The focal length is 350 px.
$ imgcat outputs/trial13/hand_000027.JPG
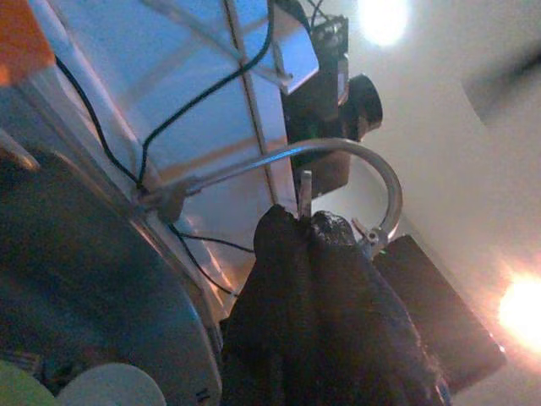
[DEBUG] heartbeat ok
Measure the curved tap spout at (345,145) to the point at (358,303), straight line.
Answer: 16.8 in
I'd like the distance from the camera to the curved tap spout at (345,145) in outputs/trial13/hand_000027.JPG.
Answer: 18.3 in
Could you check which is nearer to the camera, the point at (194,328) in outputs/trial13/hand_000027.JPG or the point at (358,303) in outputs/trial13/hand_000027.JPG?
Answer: The point at (358,303) in outputs/trial13/hand_000027.JPG
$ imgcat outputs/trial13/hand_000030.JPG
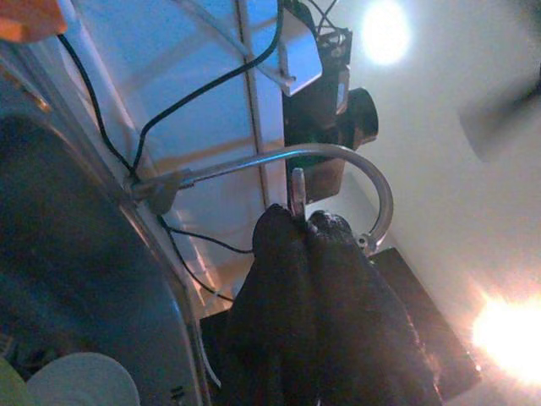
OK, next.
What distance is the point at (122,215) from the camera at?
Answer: 16.9 in
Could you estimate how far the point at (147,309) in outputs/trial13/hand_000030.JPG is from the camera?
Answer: 21.5 in
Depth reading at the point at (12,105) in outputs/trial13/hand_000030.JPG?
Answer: 9.0 in
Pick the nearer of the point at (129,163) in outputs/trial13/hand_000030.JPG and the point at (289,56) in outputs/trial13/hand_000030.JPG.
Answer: The point at (289,56) in outputs/trial13/hand_000030.JPG
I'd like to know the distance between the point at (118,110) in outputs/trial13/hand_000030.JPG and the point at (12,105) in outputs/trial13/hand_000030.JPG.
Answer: 7.2 in
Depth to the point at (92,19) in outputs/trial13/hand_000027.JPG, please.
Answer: 12.8 in
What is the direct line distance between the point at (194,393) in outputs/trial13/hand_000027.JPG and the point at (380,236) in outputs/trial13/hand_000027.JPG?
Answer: 14.9 in
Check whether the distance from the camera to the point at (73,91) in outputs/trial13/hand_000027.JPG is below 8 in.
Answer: No
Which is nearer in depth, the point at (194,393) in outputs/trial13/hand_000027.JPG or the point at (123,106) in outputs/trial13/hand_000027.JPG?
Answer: The point at (123,106) in outputs/trial13/hand_000027.JPG
